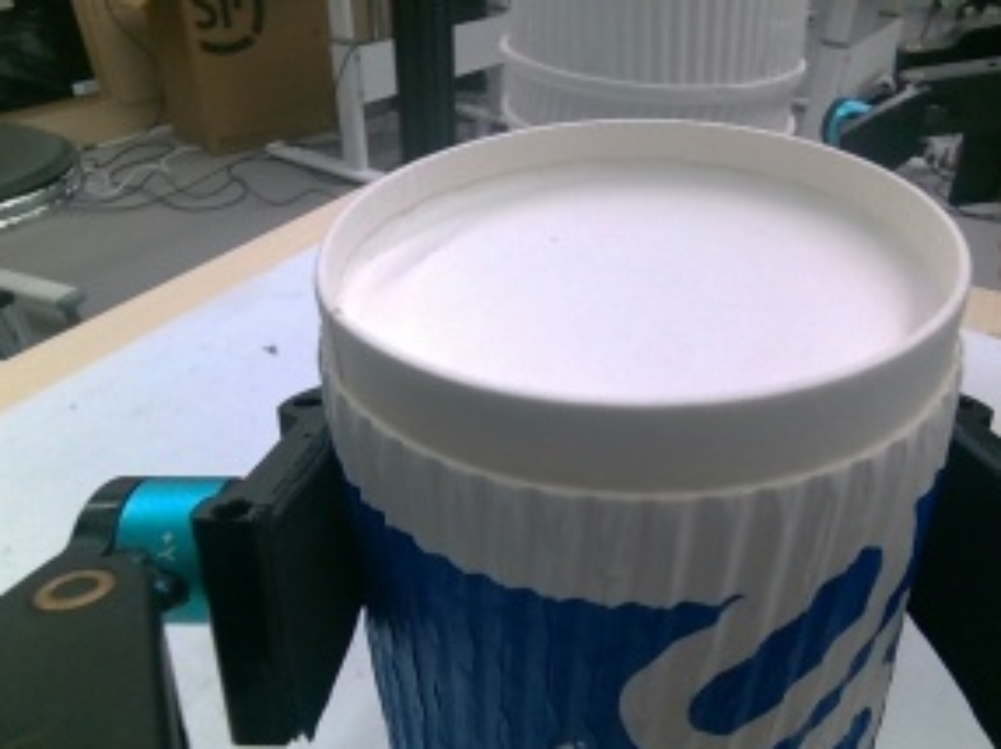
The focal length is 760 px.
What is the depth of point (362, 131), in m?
2.280
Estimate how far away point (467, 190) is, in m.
0.096
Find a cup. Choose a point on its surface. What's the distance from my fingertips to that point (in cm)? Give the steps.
Where the fingertips would meet: pixel (624, 433), depth: about 11.2 cm
Cup: pixel (642, 306), depth: about 7.5 cm
Ahead = object depth - fingertip depth = 7.5 - 11.2 = -3.7 cm
Right of the fingertips: about -0.1 cm
Down from the fingertips: about -1.3 cm
Total distance = sqrt(ahead^2 + right^2 + down^2) = sqrt((-3.7)^2 + (-0.1)^2 + (-1.3)^2) = 3.9 cm
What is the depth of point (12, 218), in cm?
92.4
